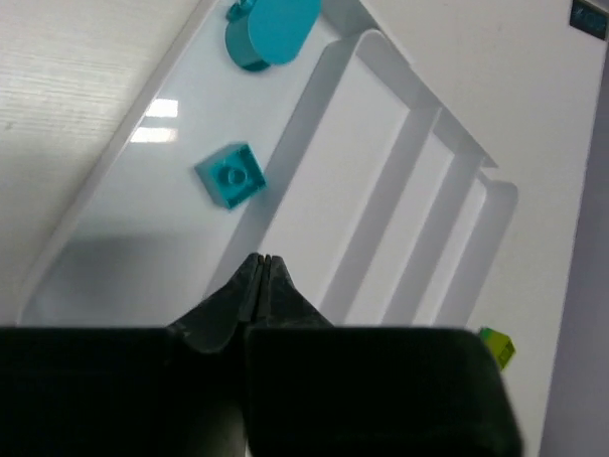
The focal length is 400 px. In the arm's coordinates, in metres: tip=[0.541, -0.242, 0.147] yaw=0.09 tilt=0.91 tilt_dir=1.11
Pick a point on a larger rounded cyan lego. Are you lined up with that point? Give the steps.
Larger rounded cyan lego: at (271, 19)
Spot straight below the gripper: (167, 223)
Error right in the image ≈ 0.052 m
Error up in the image ≈ 0.119 m
Image right, in the arm's axes = (cos(yaw), sin(yaw)) = (cos(0.09), sin(0.09)) = (0.996, 0.090)
Image up, in the arm's axes = (-sin(yaw), cos(yaw)) = (-0.090, 0.996)
Move = error right * image right + error up * image up = 0.052 * (0.996, 0.090) + 0.119 * (-0.090, 0.996) = (0.041, 0.123) m
New position = tip + move = (0.541, -0.242) + (0.041, 0.123) = (0.582, -0.119) m
Distance to move = sqrt(0.041^2 + 0.123^2) = 0.130 m
Lined up (within 0.02 m)? 0.130 >= 0.02, so no
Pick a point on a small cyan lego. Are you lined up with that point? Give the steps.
Small cyan lego: at (232, 175)
Spot straight below the gripper: (167, 223)
Error right in the image ≈ 0.036 m
Error up in the image ≈ 0.030 m
Image right, in the arm's axes = (cos(yaw), sin(yaw)) = (cos(0.09), sin(0.09)) = (0.996, 0.090)
Image up, in the arm's axes = (-sin(yaw), cos(yaw)) = (-0.090, 0.996)
Move = error right * image right + error up * image up = 0.036 * (0.996, 0.090) + 0.030 * (-0.090, 0.996) = (0.033, 0.033) m
New position = tip + move = (0.541, -0.242) + (0.033, 0.033) = (0.574, -0.209) m
Distance to move = sqrt(0.033^2 + 0.033^2) = 0.047 m
Lined up (within 0.02 m)? 0.047 >= 0.02, so no
